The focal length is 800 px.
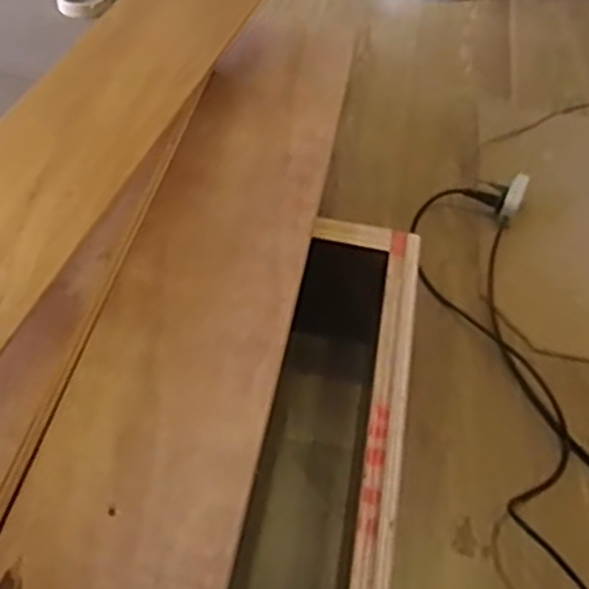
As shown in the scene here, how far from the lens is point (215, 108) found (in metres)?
1.075

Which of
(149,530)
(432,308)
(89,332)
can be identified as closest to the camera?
(149,530)

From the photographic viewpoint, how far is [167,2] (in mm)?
999

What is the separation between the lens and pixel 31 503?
722 mm

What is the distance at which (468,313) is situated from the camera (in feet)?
3.781

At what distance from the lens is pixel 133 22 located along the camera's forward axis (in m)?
0.952

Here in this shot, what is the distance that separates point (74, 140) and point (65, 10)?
0.459 meters

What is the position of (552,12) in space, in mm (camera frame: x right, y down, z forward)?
(542, -596, 1670)

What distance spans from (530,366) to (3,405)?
2.343ft

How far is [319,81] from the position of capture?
3.672 ft

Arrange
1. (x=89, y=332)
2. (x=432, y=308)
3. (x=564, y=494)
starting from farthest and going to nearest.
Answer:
1. (x=432, y=308)
2. (x=564, y=494)
3. (x=89, y=332)

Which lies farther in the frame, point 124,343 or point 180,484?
point 124,343

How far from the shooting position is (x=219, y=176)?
38.41 inches

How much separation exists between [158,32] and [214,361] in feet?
1.420

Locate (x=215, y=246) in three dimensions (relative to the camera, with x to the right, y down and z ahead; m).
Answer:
(-0.090, -0.055, 0.901)

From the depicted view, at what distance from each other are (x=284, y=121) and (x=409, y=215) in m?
0.311

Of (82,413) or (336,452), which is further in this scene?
(336,452)

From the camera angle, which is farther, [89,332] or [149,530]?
[89,332]

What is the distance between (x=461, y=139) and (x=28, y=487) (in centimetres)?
96.1

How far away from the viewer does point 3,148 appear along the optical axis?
2.587 ft

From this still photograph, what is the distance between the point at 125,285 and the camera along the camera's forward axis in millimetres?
853

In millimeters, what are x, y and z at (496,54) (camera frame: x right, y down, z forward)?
(397, -474, 1559)

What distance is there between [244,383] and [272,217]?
0.224 m
